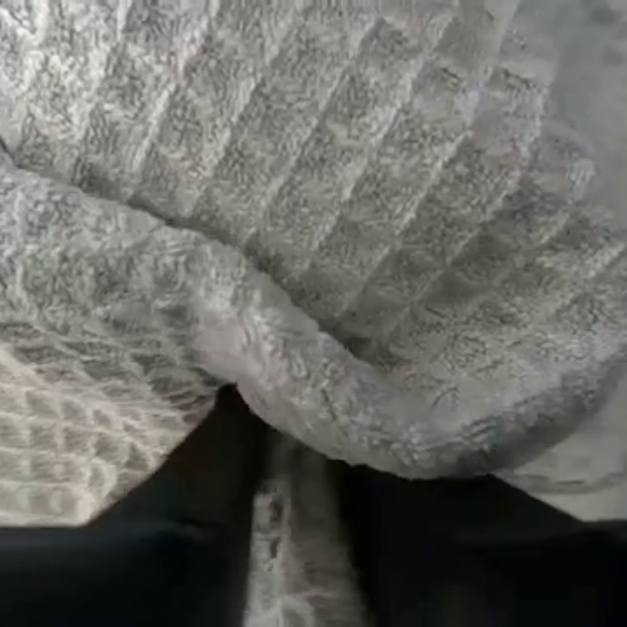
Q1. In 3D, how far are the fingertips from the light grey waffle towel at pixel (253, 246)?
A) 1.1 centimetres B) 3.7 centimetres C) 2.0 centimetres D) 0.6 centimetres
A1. B) 3.7 centimetres

